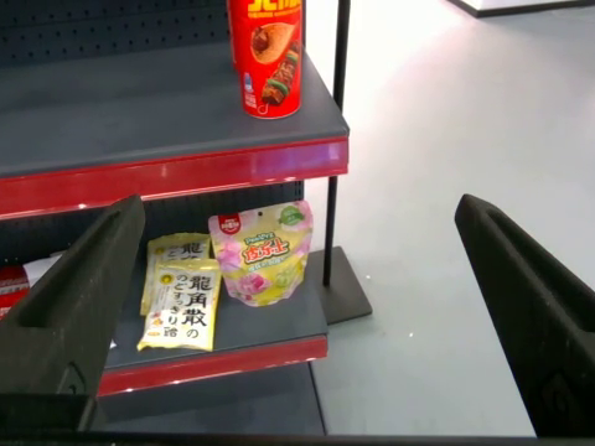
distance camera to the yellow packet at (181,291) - 30.9 inches
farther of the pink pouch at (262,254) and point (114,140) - the pink pouch at (262,254)
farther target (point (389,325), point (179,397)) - point (389,325)
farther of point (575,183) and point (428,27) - point (428,27)
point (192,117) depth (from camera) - 18.1 inches
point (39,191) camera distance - 15.3 inches
